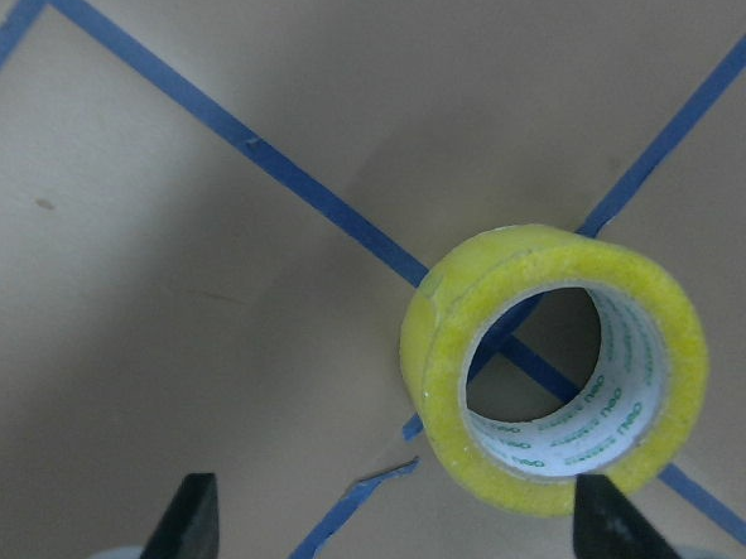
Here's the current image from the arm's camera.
Must the end effector translate rightward to align with the tape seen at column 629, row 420?
Answer: yes
With 10cm more along my pointing direction, would I still be short of the tape?
Answer: no
